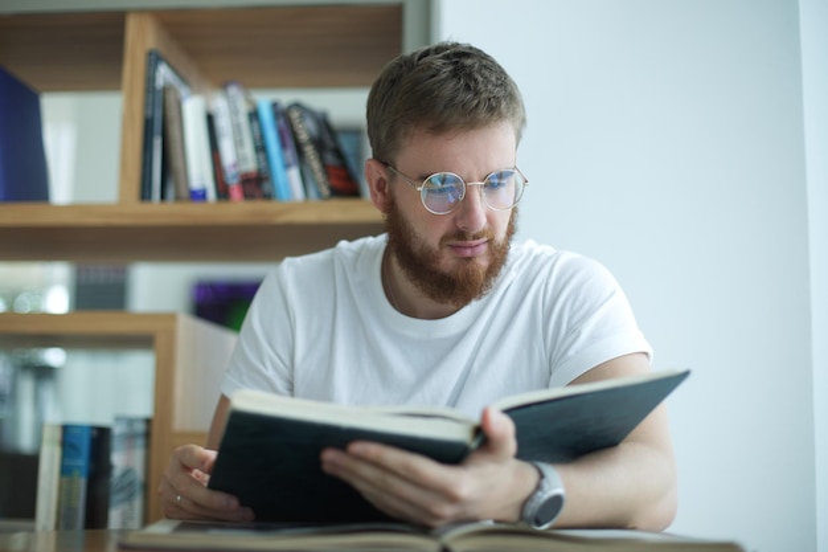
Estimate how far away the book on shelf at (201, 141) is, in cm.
186.1
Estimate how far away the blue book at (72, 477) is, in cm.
176.1
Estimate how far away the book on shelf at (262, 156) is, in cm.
184.2
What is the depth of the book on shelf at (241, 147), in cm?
185.6
